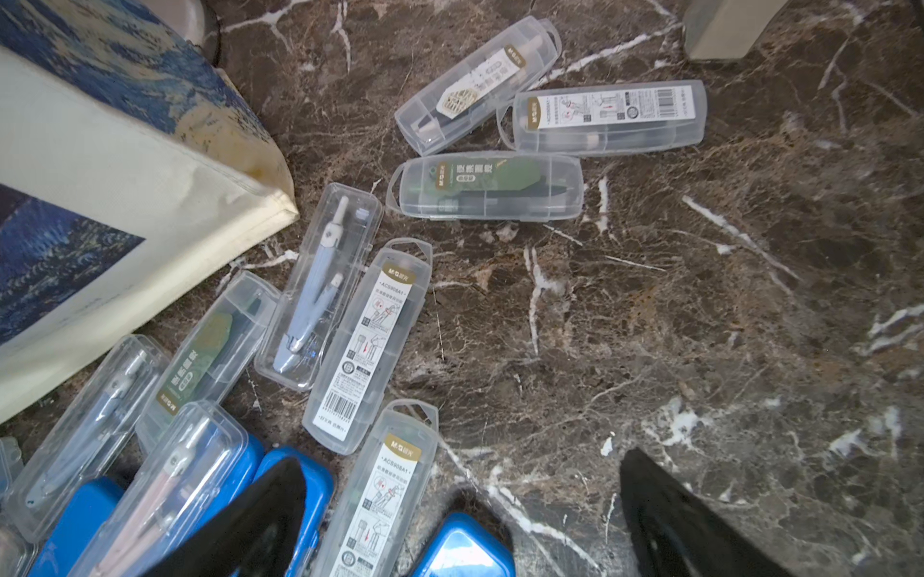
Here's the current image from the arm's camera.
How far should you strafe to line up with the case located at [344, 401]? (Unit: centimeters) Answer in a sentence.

Measured left/right from the fingertips, the case located at [344, 401] sits 7.6 cm left.

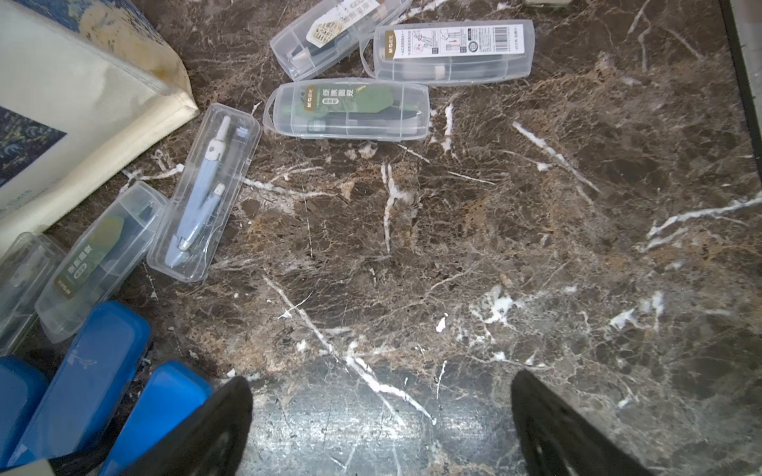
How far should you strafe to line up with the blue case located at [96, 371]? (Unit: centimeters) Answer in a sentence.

Measured left/right from the fingertips, the blue case located at [96, 371] sits 22.0 cm left.

